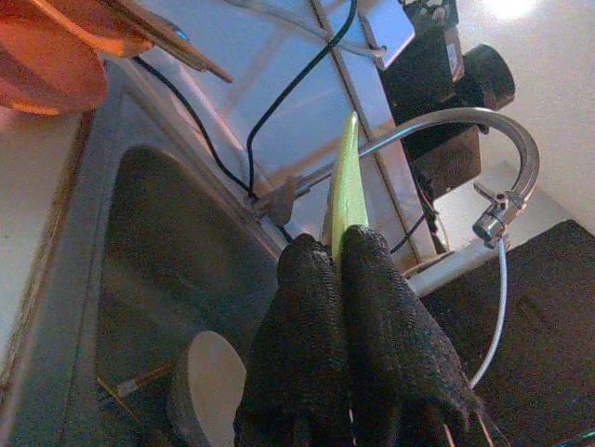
[request] How much farther off is the spot at 531,336 than the spot at 160,106?
[reply] 0.155 meters
[request] Range to the spot at 144,293?
[reply] 0.484 meters
[request] How far is the spot at 578,246 from me, looking through this camera?
[reply] 0.599 meters
[request] Less than 0.2 meters from the camera: is that where the spot at 525,407 is?
[reply] no
